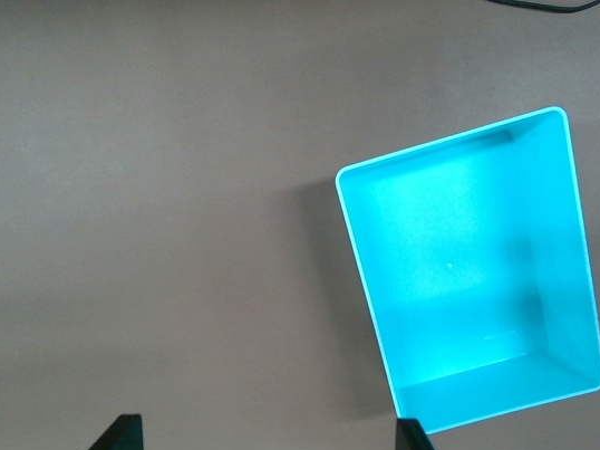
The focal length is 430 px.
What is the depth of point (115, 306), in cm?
57.4
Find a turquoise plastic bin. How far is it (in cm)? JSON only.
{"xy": [466, 223], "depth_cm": 55.0}
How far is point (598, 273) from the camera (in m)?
0.564
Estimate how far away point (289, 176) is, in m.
0.540
